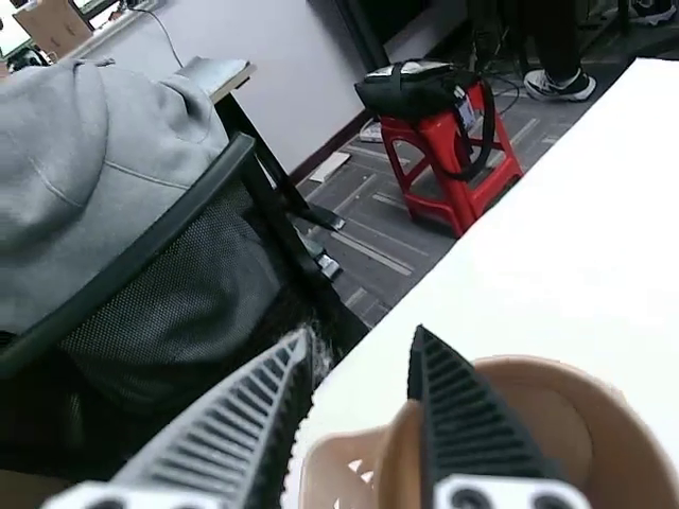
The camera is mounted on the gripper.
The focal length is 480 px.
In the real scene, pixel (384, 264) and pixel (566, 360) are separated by 131 cm, point to point.
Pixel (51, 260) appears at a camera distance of 56 cm.
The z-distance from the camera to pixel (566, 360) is 38 cm.
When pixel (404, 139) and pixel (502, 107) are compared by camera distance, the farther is pixel (502, 107).
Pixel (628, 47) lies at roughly 197 cm from the camera.
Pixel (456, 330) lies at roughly 45 cm from the camera.
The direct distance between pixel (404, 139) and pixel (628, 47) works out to 117 cm.
